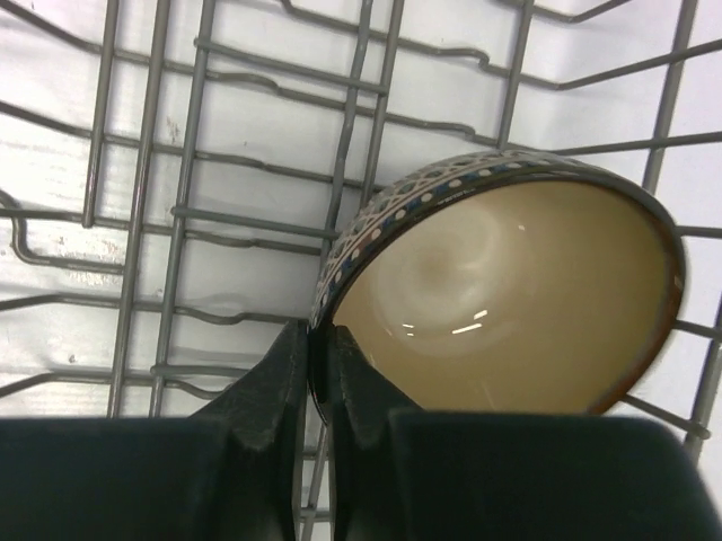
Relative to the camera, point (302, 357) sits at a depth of 11 cm.
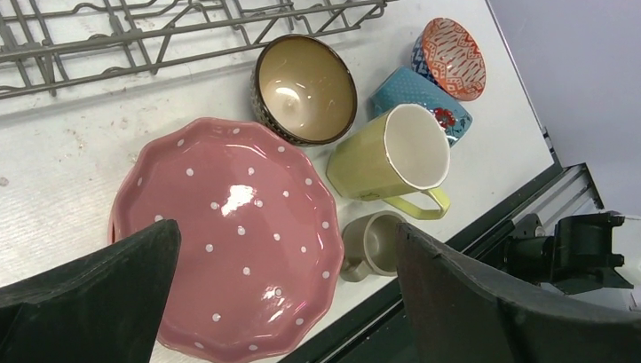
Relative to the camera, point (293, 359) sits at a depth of 37 cm.
